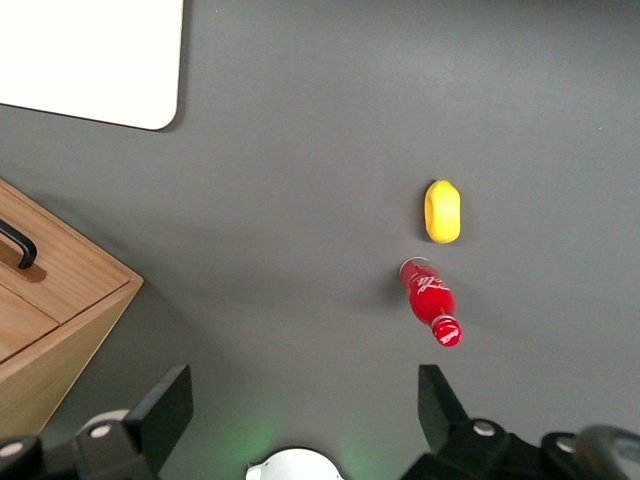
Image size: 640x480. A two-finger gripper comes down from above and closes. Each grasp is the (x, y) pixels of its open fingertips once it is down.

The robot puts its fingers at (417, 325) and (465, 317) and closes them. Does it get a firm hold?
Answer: Yes

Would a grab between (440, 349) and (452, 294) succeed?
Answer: Yes

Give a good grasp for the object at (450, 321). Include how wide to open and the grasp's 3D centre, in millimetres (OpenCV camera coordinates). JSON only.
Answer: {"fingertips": [[421, 332], [462, 311]], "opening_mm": 50, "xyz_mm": [129, 90, 425]}

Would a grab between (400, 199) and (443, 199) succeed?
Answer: No

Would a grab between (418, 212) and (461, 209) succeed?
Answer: Yes

